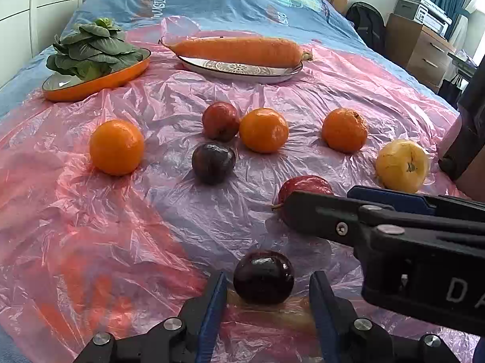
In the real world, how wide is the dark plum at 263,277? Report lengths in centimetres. 3 cm
